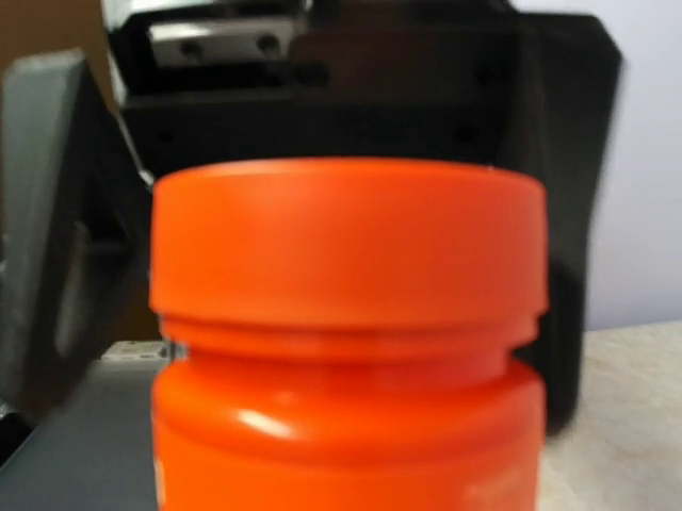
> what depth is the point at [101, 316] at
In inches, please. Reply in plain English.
From the viewpoint of this photo, the point at [101, 316] is 4.9 inches away.
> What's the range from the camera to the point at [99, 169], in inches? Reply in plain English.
In camera coordinates, the point at [99, 169] has a depth of 4.9 inches.
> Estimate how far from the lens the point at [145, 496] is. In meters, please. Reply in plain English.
The depth of the point at [145, 496] is 0.524 meters.
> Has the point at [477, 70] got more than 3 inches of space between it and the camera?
yes
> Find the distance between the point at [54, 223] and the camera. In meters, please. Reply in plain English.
From where the picture was taken, the point at [54, 223] is about 0.102 meters away.
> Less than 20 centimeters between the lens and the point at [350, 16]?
yes
